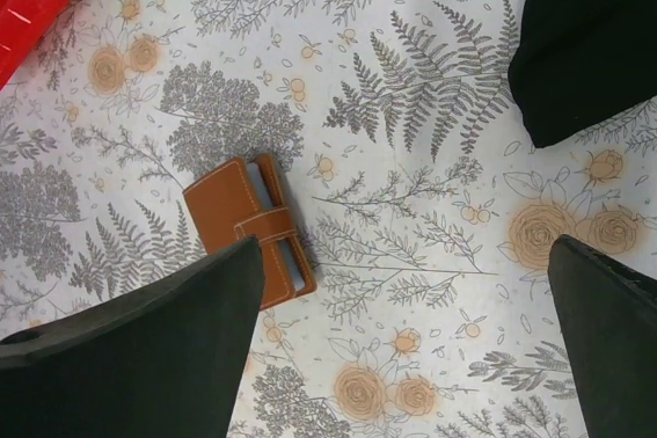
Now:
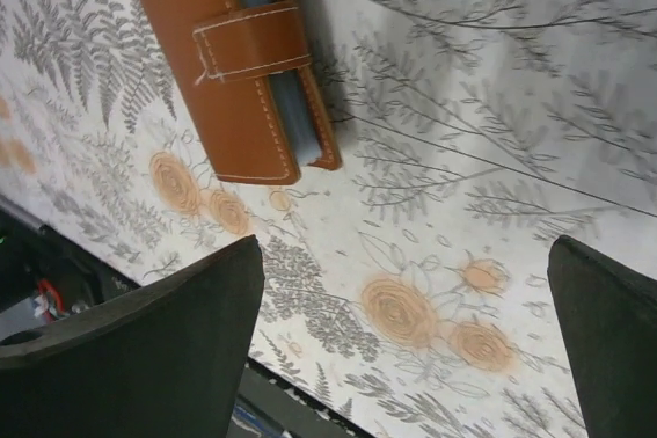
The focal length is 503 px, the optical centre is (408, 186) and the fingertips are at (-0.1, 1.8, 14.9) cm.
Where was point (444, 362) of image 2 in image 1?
[395, 421]
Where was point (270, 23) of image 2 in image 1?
[276, 215]
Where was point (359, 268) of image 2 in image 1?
[330, 366]
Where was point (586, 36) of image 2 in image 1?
[423, 197]
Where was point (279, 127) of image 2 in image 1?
[282, 267]
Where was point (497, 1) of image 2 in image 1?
[383, 190]
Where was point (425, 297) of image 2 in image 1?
[375, 371]
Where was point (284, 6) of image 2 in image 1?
[282, 207]
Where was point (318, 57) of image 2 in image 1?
[298, 233]
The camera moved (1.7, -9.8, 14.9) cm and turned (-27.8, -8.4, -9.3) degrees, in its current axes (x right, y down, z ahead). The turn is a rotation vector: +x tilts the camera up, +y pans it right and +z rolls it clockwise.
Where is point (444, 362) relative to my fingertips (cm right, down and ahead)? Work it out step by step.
Same point in image 1: (395, 421)
Lens distortion: small
Corrected for the turn = (395, 421) rotated by (27.8, 8.4, 9.3) degrees = (452, 164)
Shift in y = 164 − 362 = -198 px
Pixels from centre = 164 − 186 = -22 px
Depth = (focal length × move down − pixels from centre × move ahead) / shift = (503 × (-9.8) − (-22) × 14.9) / (-198) = (-4929.4 − (-327.8)) / (-198) = -4601.6 / (-198) = 23.2 cm
Right of the camera = (x − centre x) × depth / focal length = (444 − 408) × 23.2 / 503 = 1.7 cm
Down from the camera = (y − centre y) × depth / focal length = (362 − 186) × 23.2 / 503 = 8.1 cm
Offset = (right, down, depth) − fingertips = (1.7, 8.1, 23.2) − (-0.1, 1.8, 14.9) = (1.8, 6.3, 8.3) cm
Between the fingers? no
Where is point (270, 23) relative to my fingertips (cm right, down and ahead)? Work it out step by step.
Same point in image 1: (276, 215)
Lens distortion: small
Corrected for the turn = (276, 215) rotated by (27.8, 8.4, 9.3) degrees = (362, -58)
Shift in x = 362 − 270 = 92 px
Pixels from centre = 362 − 408 = -46 px
Depth = (focal length × move right − pixels from centre × move ahead) / shift = (503 × 1.7 − (-46) × 14.9) / 92 = (855.1 − (-685.4)) / 92 = 1540.5 / 92 = 16.7 cm
Right of the camera = (x − centre x) × depth / focal length = (270 − 408) × 16.7 / 503 = -4.6 cm
Down from the camera = (y − centre y) × depth / focal length = (23 − 186) × 16.7 / 503 = -5.4 cm
Offset = (right, down, depth) − fingertips = (-4.6, -5.4, 16.7) − (-0.1, 1.8, 14.9) = (-4.5, -7.2, 1.8) cm
Between the fingers? no
